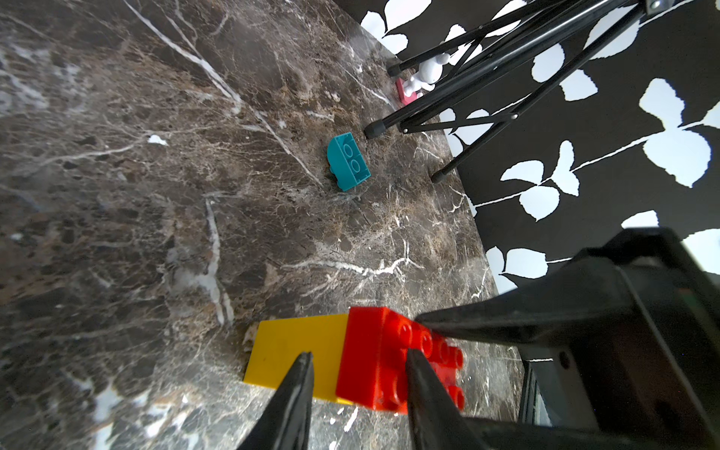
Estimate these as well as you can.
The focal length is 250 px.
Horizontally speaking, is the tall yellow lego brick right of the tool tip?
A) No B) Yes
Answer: A
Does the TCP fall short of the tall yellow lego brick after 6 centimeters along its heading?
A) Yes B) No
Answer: B
